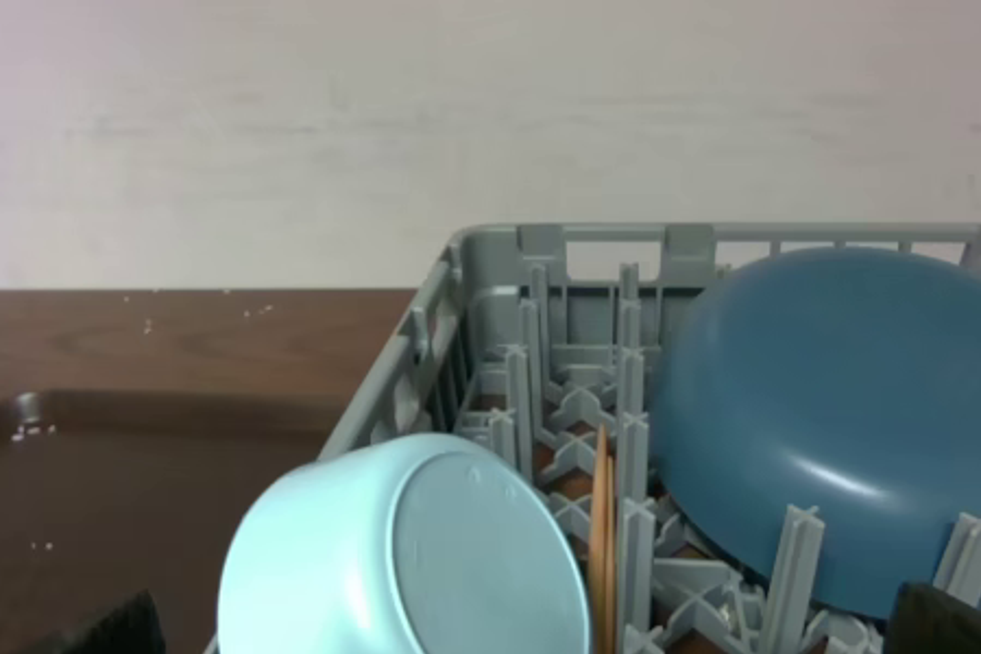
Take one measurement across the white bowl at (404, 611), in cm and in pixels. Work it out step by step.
True span ≈ 10.7 cm
Edge pixels: (219, 609), (587, 609)
Span in the image = 587 - 219 = 368 px
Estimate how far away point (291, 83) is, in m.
0.555
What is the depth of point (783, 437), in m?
0.262
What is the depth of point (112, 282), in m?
0.658
